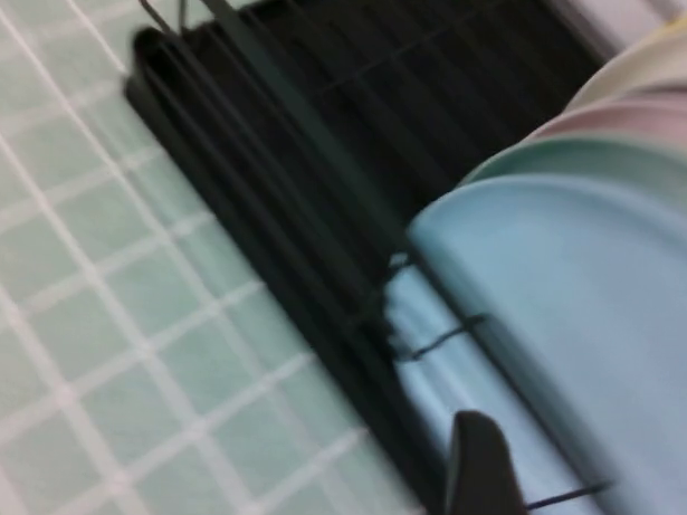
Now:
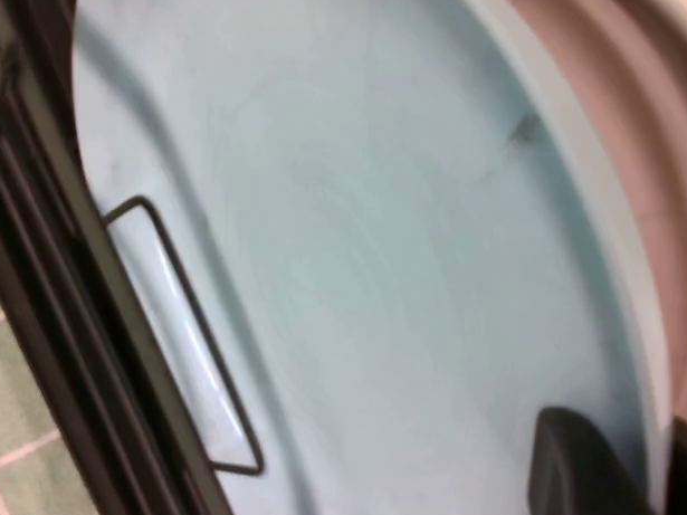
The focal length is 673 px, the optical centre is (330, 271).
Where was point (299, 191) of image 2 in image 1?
[580, 274]
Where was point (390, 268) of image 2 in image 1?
[670, 305]
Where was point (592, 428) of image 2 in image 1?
on the gripper
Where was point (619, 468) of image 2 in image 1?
on the gripper
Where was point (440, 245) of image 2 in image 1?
out of view
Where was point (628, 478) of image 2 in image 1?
on the gripper
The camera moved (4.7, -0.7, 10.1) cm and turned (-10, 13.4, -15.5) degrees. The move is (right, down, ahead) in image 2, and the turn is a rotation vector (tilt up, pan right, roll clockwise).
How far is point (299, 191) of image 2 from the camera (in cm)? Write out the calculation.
Match in image 1: (580, 274)
Lens distortion: small
Without the rotation = (580, 274) rotated by (10, -13.4, 15.5) degrees = (421, 203)
Parallax in x = 421 − 299 = 122 px
Pixels from centre = 421 − 330 = 91 px
Depth = (focal length × move right − pixels from centre × move ahead) / parallax = (673 × 4.7 − 91 × 10.1) / 122 = (3163.1 − 919.1) / 122 = 2244 / 122 = 18.4 cm
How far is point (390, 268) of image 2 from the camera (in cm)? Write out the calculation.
Match in image 1: (670, 305)
Lens distortion: small
Without the rotation = (670, 305) rotated by (10, -13.4, 15.5) degrees = (487, 252)
Parallax in x = 487 − 390 = 97 px
Pixels from centre = 487 − 330 = 157 px
Depth = (focal length × move right − pixels from centre × move ahead) / parallax = (673 × 4.7 − 157 × 10.1) / 97 = (3163.1 − 1585.7) / 97 = 1577.4 / 97 = 16.3 cm
